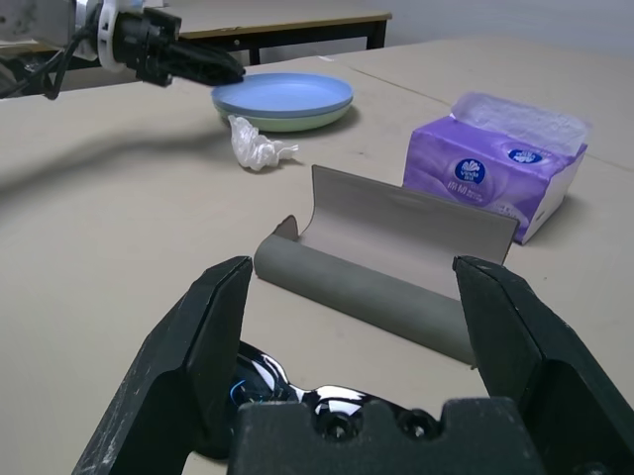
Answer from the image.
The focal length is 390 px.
- Could you check which is nearer to the camera, the point at <180, 122> or the point at <32, 182>?
- the point at <32, 182>
- Compute the depth of the point at <331, 250> in camera coordinates.
- 30.1 cm
- How far does the camera sit from the point at <324, 324>?
- 24.1 cm
- Work out how far the point at <413, 175> is from the camera's viewpoint.
- 35.6 cm
- Range to the point at <65, 28>?
- 35.3 cm
- What is the distance between the camera and the point at <279, 273>?
- 26.1 cm
- Measure the point at <279, 273> to the point at <180, 122>, straight line.
- 34.0 cm
